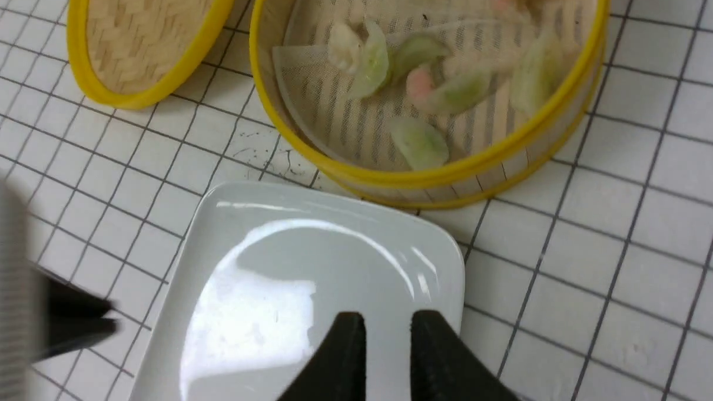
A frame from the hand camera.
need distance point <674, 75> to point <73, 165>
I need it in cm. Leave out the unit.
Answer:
53.0
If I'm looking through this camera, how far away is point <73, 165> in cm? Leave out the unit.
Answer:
53.5
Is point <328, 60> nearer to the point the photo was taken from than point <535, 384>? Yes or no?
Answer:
No
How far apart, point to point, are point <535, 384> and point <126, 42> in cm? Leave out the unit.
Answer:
49.1
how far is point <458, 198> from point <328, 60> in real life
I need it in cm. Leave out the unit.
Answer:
15.1
